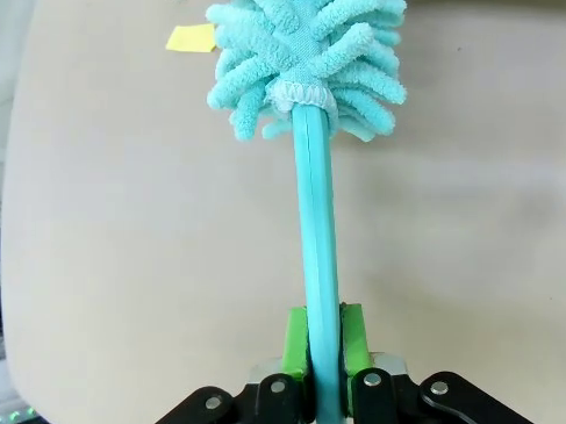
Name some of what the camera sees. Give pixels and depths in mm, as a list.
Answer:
- teal duster (309, 28): 120 mm

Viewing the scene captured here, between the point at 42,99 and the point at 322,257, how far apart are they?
1.290ft

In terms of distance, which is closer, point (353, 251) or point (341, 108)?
point (341, 108)

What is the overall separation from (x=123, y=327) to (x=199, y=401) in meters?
0.25

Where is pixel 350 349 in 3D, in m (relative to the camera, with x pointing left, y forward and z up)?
(-0.019, 0.117, -0.040)

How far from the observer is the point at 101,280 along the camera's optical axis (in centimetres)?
33.1

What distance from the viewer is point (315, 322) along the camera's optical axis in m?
0.12

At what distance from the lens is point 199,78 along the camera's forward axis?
0.926ft

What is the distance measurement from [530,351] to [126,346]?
292mm

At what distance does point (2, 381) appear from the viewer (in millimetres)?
1538

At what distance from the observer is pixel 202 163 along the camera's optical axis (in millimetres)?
280

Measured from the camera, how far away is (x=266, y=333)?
25.7 cm

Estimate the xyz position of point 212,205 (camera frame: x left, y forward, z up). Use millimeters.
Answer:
(47, 276, 5)

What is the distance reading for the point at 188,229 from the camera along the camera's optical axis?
0.935 feet

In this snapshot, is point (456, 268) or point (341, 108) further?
point (456, 268)

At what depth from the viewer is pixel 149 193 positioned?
303mm

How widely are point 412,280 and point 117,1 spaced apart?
13.18 inches
